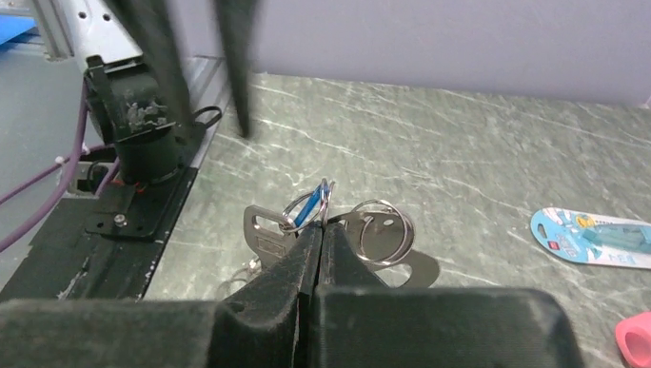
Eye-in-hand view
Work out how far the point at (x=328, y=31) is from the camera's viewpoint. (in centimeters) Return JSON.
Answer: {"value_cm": 65.7}
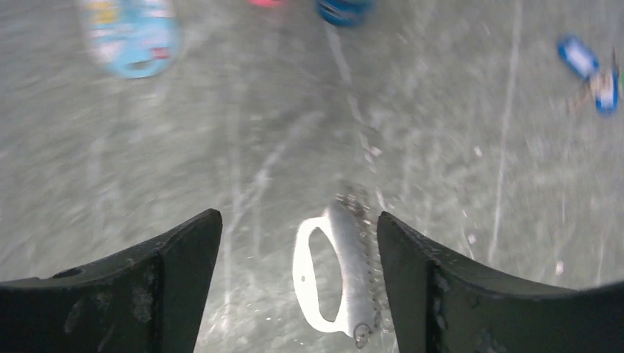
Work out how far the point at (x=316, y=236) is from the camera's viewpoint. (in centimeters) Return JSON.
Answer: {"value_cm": 33.3}
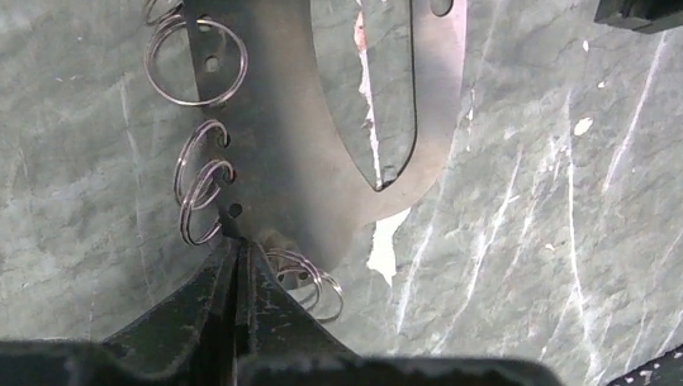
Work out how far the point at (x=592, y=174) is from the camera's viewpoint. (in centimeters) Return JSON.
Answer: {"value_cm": 21.7}
